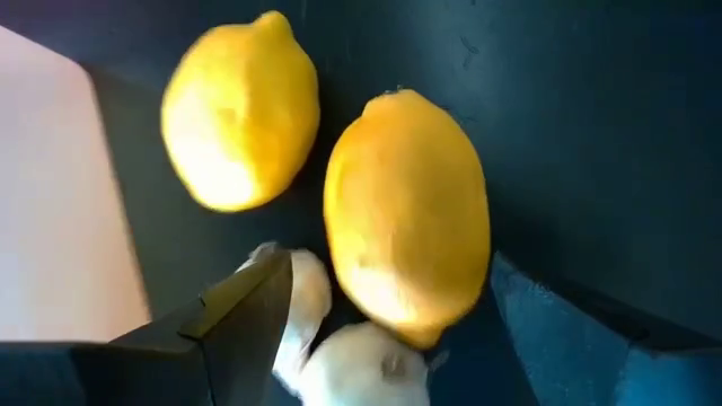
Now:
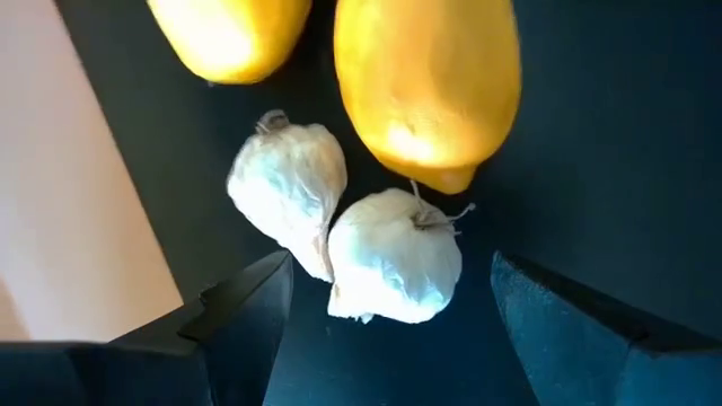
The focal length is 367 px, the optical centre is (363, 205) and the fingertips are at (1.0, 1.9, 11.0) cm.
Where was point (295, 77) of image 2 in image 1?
[293, 195]
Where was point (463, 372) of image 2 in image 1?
out of view
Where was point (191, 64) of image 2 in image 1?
[198, 199]
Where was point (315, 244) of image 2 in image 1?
[293, 366]
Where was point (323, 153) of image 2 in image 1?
[307, 285]
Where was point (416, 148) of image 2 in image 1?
[387, 308]
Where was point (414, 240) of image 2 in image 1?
[381, 394]
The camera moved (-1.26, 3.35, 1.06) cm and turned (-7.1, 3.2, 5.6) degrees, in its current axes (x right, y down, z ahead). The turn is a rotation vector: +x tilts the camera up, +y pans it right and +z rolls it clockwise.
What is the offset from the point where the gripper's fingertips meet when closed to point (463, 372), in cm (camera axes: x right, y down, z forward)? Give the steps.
In image 1: out of view, so can't triangulate
Estimated depth: about 15.9 cm
Right of the camera = (x - centre x) * depth / focal length = (463 - 363) * 15.9 / 367 = 4.3 cm
Down from the camera = (y - centre y) * depth / focal length = (372 - 205) * 15.9 / 367 = 7.2 cm
Offset = (right, down, depth) - fingertips = (4.3, 7.2, 15.9) - (1.0, 1.9, 11.0) = (3.3, 5.3, 4.9) cm
Would the fingertips close on that exact spot? no
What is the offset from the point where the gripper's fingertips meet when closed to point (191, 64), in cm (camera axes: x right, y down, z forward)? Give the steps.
In image 1: (198, 199)
Lens distortion: small
With the camera's turn undone = (198, 199) rotated by (7.1, -3.2, -5.6) degrees = (169, 170)
Disparity in y = 170 - 64 = 106 px
Pixels from centre = 170 - 205 = -35 px
Depth = (focal length * move down - pixels from centre * move ahead) / disparity = (367 * 3.35 - (-35) * 1.06) / 106 = (1229.45 - (-37.1)) / 106 = 1266.55 / 106 = 11.9 cm
Right of the camera = (x - centre x) * depth / focal length = (191 - 363) * 11.9 / 367 = -5.6 cm
Down from the camera = (y - centre y) * depth / focal length = (64 - 205) * 11.9 / 367 = -4.6 cm
Offset = (right, down, depth) - fingertips = (-5.6, -4.6, 11.9) - (1.0, 1.9, 11.0) = (-6.6, -6.5, 0.9) cm
Would the fingertips close on that exact spot? no
